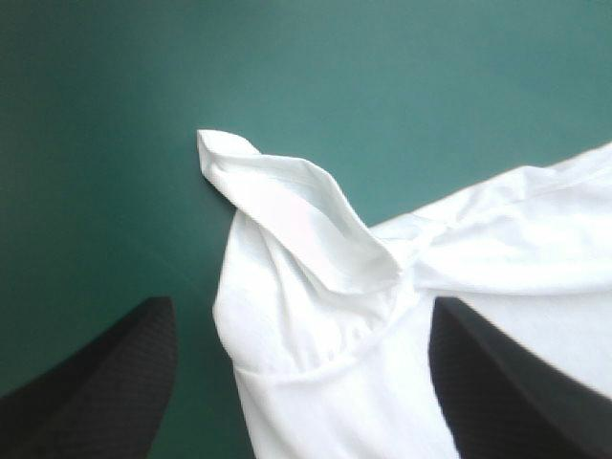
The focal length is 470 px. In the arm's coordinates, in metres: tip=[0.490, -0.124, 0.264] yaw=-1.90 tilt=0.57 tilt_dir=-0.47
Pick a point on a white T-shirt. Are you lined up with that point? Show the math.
White T-shirt: at (323, 303)
Spot straight below the gripper: (280, 315)
Offset right in the picture: about 0.027 m
Offset up in the picture: about 0.006 m
Picture right, in the arm's axes = (cos(yaw), sin(yaw)) = (cos(-1.90), sin(-1.90)) = (-0.323, -0.946)
Picture up, in the arm's axes = (-sin(yaw), cos(yaw)) = (0.946, -0.323)
Move = offset right * picture right + offset up * picture up = 0.027 * (-0.323, -0.946) + 0.006 * (0.946, -0.323) = (-0.003, -0.027) m
New position = tip + move = (0.490, -0.124) + (-0.003, -0.027) = (0.487, -0.151) m
Distance to move = sqrt((-0.003)^2 + (-0.027)^2) = 0.027 m
Lined up (within 0.02 m)? 0.027 >= 0.02, so no
